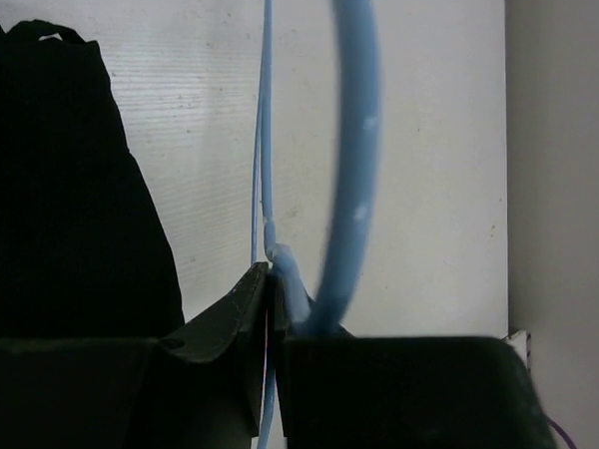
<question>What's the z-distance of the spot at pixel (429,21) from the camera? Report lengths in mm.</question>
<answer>I'd say 404 millimeters.</answer>
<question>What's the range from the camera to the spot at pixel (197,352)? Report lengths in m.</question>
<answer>Maybe 0.068 meters.</answer>
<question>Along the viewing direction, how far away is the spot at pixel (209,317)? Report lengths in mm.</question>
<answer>Roughly 90 millimeters from the viewpoint.</answer>
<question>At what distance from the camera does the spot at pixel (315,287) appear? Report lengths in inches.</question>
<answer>About 13.9 inches.</answer>
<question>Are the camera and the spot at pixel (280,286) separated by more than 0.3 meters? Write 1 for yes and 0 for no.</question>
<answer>0</answer>
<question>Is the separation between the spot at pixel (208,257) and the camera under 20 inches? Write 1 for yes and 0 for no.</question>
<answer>1</answer>
